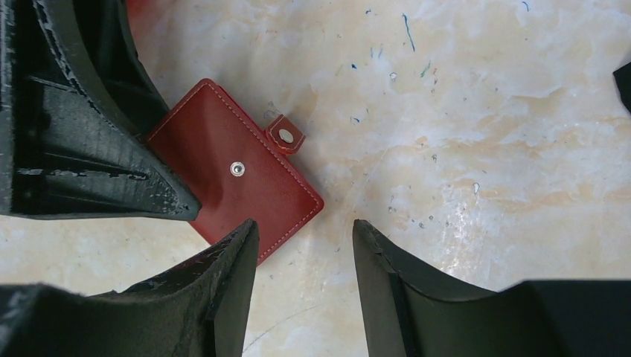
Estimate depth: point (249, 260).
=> Close to 12.5 cm.
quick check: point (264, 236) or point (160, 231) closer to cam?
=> The closer one is point (264, 236).
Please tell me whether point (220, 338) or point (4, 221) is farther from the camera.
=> Point (4, 221) is more distant.
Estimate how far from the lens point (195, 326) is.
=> I'd estimate 6.8 cm.
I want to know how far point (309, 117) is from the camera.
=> Looks like 21.3 cm.
